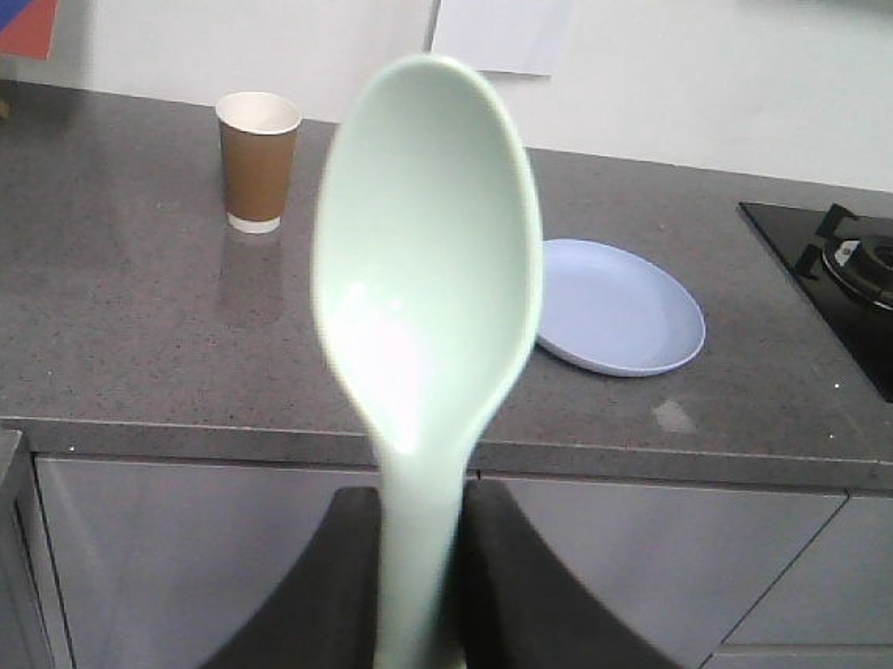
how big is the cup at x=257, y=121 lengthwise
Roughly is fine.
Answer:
about 15 centimeters
